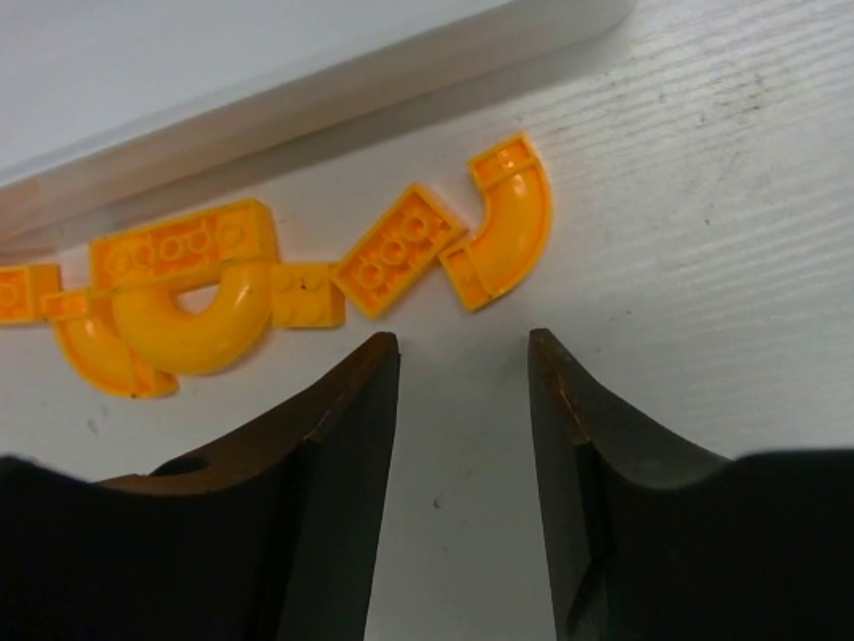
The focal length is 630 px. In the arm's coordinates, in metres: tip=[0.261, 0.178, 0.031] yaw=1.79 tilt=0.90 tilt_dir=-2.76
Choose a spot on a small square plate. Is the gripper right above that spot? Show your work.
Small square plate: pixel (308, 297)
Spot straight below the gripper: (471, 340)
Offset right in the picture ≈ -0.039 m
Offset up in the picture ≈ 0.012 m
Picture right, in the arm's axes = (cos(yaw), sin(yaw)) = (cos(1.79), sin(1.79)) = (-0.217, 0.976)
Picture up, in the arm's axes = (-sin(yaw), cos(yaw)) = (-0.976, -0.217)
Move = offset right × picture right + offset up × picture up = -0.039 × (-0.217, 0.976) + 0.012 × (-0.976, -0.217) = (-0.003, -0.041) m
Goal = tip + move = (0.261, 0.178) + (-0.003, -0.041) = (0.258, 0.137) m
Length of the move = √((-0.003)² + (-0.041)²) = 0.041 m
Lined up (within 0.02 m)? 0.041 ≥ 0.02, so no
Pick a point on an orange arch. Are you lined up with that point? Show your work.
Orange arch: pixel (195, 321)
Spot straight below the gripper: (471, 340)
Offset right in the picture ≈ -0.070 m
Offset up in the picture ≈ 0.005 m
Picture right, in the arm's axes = (cos(yaw), sin(yaw)) = (cos(1.79), sin(1.79)) = (-0.217, 0.976)
Picture up, in the arm's axes = (-sin(yaw), cos(yaw)) = (-0.976, -0.217)
Move = offset right × picture right + offset up × picture up = -0.070 × (-0.217, 0.976) + 0.005 × (-0.976, -0.217) = (0.010, -0.069) m
Goal = tip + move = (0.261, 0.178) + (0.010, -0.069) = (0.271, 0.109) m
Length of the move = √(0.010² + (-0.069)²) = 0.070 m
Lined up (within 0.02 m)? 0.070 ≥ 0.02, so no
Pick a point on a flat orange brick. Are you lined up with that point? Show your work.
Flat orange brick: pixel (397, 249)
Spot straight below the gripper: (471, 340)
Offset right in the picture ≈ -0.016 m
Offset up in the picture ≈ 0.023 m
Picture right, in the arm's axes = (cos(yaw), sin(yaw)) = (cos(1.79), sin(1.79)) = (-0.217, 0.976)
Picture up, in the arm's axes = (-sin(yaw), cos(yaw)) = (-0.976, -0.217)
Move = offset right × picture right + offset up × picture up = -0.016 × (-0.217, 0.976) + 0.023 × (-0.976, -0.217) = (-0.019, -0.021) m
Goal = tip + move = (0.261, 0.178) + (-0.019, -0.021) = (0.242, 0.157) m
Length of the move = √((-0.019)² + (-0.021)²) = 0.028 m
Lined up (within 0.02 m)? 0.028 ≥ 0.02, so no
